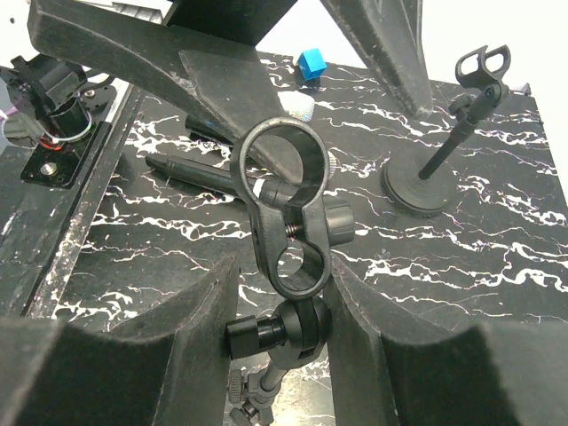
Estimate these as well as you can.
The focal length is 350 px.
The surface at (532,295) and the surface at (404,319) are 51.1 cm apart.
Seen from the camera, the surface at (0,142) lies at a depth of 50.5 cm.
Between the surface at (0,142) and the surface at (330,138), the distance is 49.7 cm.
